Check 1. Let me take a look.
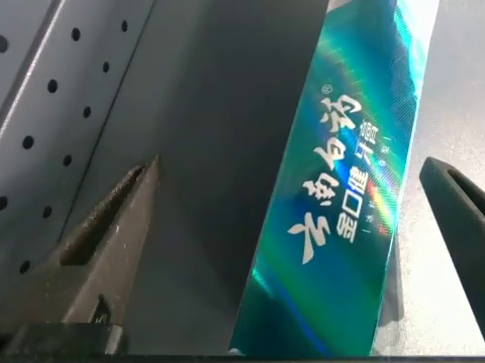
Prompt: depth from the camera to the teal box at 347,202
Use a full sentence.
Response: The distance from the camera to the teal box at 347,202 is 9.4 cm.

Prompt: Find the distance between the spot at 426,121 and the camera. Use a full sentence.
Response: From the lens, the spot at 426,121 is about 14.4 cm away.

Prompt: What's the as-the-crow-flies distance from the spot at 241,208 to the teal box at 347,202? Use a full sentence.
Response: The distance of the spot at 241,208 from the teal box at 347,202 is about 6.3 cm.

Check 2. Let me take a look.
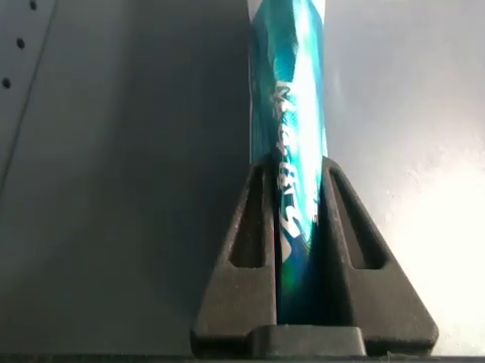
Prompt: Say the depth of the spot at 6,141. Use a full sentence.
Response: In this image, the depth of the spot at 6,141 is roughly 17.8 cm.

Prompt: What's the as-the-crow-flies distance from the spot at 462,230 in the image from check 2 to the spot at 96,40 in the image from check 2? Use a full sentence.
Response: From the spot at 462,230 in the image from check 2 to the spot at 96,40 in the image from check 2 it is 21.1 cm.

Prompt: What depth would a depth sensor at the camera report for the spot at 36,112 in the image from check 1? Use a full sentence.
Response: The spot at 36,112 in the image from check 1 sits 13.2 cm from the camera.

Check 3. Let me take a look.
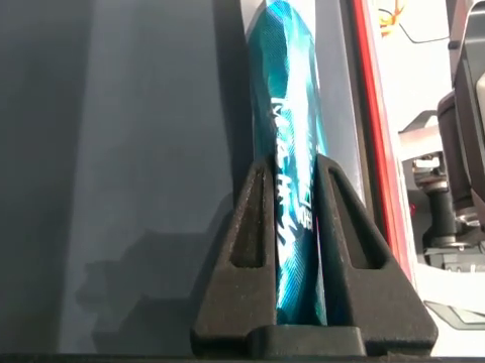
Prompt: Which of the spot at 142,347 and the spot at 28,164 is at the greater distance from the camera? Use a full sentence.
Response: Comparing how far the spot at 142,347 and the spot at 28,164 are from the camera, the farther is the spot at 28,164.

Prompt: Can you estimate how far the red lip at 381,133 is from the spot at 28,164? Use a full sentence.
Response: The spot at 28,164 and the red lip at 381,133 sit about 18.9 cm from each other.

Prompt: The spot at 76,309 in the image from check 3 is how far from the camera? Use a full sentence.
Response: The camera's distance to the spot at 76,309 in the image from check 3 comes out to 15.9 cm.

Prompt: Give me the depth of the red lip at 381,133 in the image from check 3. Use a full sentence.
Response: The red lip at 381,133 in the image from check 3 appears at a camera distance of 16.6 cm.

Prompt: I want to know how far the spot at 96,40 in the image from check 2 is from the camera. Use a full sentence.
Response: The spot at 96,40 in the image from check 2 lies at roughly 19.1 cm from the camera.

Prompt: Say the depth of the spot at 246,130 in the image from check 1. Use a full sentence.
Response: The spot at 246,130 in the image from check 1 has a depth from the camera of 15.7 cm.

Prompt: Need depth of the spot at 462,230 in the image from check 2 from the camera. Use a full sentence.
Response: The spot at 462,230 in the image from check 2 lies at roughly 13.8 cm from the camera.

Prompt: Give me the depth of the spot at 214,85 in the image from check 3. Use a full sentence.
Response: The spot at 214,85 in the image from check 3 has a depth from the camera of 18.3 cm.

